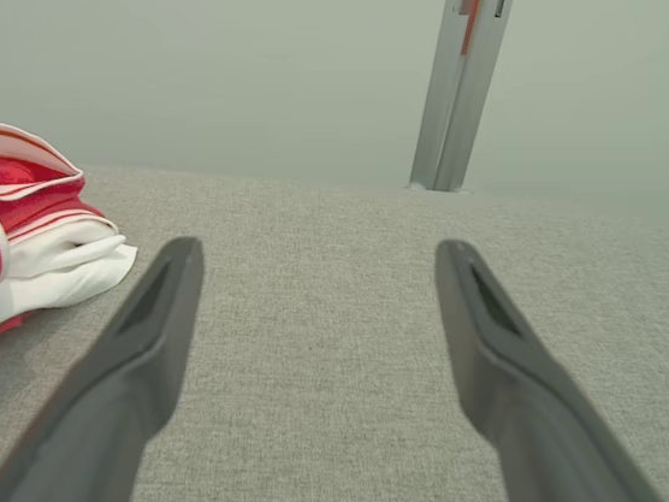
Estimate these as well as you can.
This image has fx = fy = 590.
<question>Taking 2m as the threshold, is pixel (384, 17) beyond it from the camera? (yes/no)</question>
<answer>no</answer>
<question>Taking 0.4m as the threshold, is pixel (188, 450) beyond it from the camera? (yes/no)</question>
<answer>no</answer>
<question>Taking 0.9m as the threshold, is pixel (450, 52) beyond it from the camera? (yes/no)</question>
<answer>no</answer>
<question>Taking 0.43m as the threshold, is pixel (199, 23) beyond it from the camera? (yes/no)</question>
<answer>yes</answer>
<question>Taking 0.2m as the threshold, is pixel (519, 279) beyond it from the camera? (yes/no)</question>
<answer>yes</answer>
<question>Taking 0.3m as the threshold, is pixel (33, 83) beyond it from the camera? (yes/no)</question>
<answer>yes</answer>
